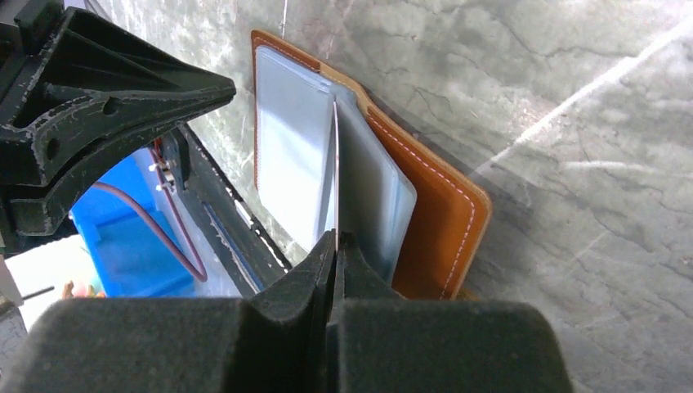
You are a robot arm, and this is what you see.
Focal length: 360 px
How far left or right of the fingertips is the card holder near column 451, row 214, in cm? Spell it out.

right: four centimetres

